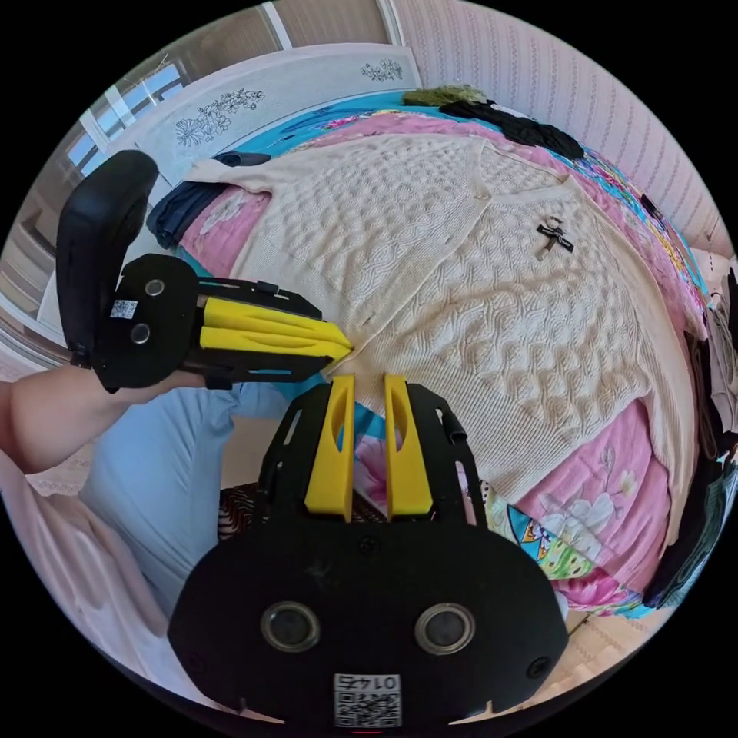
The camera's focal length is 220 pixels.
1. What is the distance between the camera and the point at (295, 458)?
It's 7.2 centimetres away.
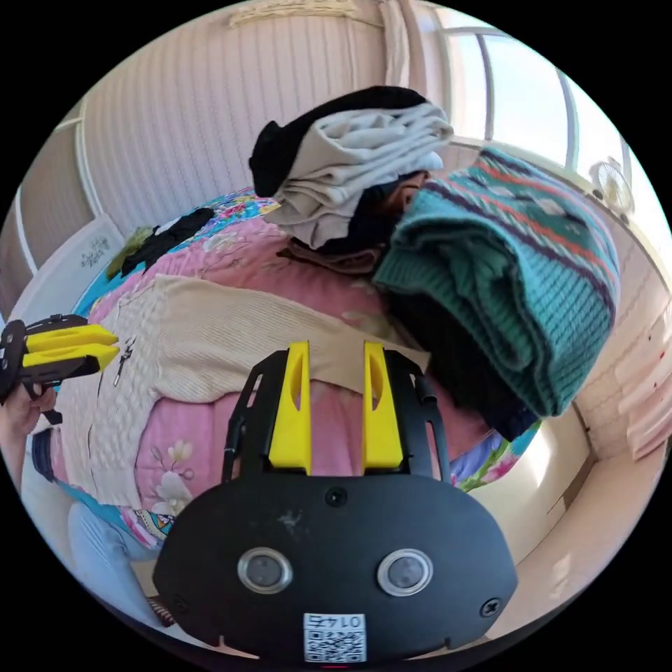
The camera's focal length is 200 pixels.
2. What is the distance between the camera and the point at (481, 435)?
It's 21.4 centimetres away.
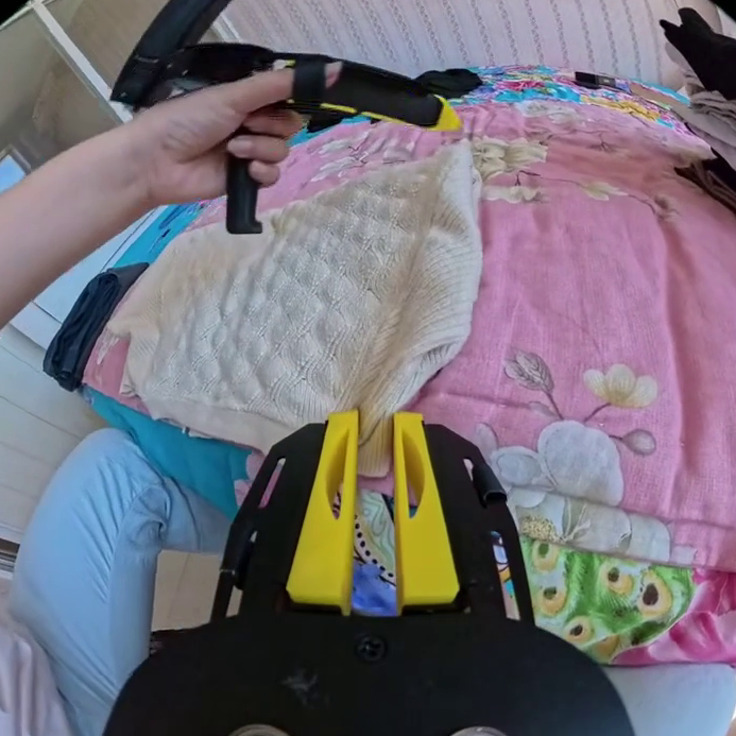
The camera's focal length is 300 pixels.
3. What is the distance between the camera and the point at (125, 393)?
It's 40.5 centimetres away.
